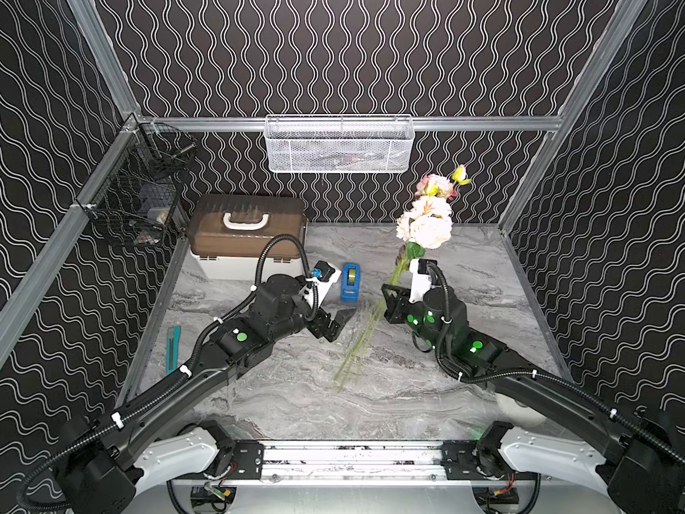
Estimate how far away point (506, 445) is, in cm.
62.1
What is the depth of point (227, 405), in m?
0.838
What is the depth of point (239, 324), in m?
0.557
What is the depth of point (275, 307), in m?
0.545
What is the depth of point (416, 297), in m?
0.691
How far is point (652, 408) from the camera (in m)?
0.432
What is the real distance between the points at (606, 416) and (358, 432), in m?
0.505
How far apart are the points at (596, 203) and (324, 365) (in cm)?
110.6
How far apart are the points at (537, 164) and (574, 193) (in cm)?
17.1
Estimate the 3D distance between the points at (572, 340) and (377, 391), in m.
0.558
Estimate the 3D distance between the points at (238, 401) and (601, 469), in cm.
71.5
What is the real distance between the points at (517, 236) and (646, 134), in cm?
53.3
